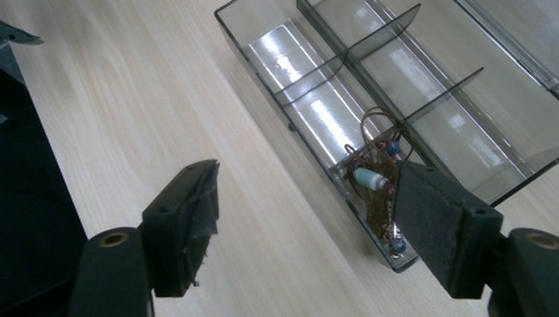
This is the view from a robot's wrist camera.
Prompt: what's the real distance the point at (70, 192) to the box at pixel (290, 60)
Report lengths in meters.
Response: Roughly 0.191 meters in a straight line.

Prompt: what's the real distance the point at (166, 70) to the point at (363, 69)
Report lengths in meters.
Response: Roughly 0.151 meters in a straight line.

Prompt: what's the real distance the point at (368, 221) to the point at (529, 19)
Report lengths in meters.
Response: Roughly 0.192 meters in a straight line.

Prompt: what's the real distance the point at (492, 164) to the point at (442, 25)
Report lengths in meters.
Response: Roughly 0.107 meters in a straight line.

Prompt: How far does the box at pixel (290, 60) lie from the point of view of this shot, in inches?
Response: Roughly 8.6 inches.

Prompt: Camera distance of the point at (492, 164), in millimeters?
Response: 185 millimeters or so.

